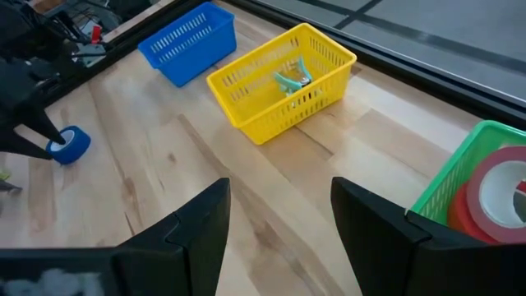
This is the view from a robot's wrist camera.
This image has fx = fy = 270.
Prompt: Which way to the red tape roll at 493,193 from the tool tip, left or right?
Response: Right.

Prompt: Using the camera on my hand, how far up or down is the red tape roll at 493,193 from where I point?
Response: 40 millimeters down.

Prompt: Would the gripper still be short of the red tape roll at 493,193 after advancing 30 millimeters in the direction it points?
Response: Yes.

